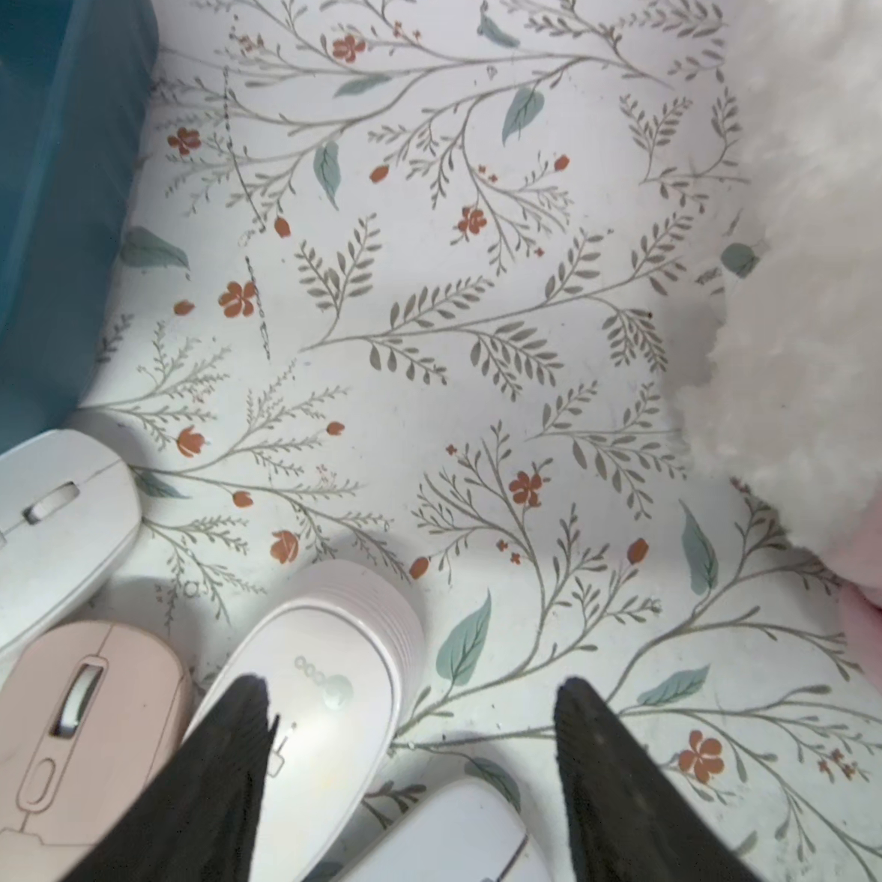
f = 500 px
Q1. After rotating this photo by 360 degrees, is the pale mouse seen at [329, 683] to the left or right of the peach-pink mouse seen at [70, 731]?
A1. right

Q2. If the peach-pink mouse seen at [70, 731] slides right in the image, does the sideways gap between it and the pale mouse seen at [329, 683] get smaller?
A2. yes

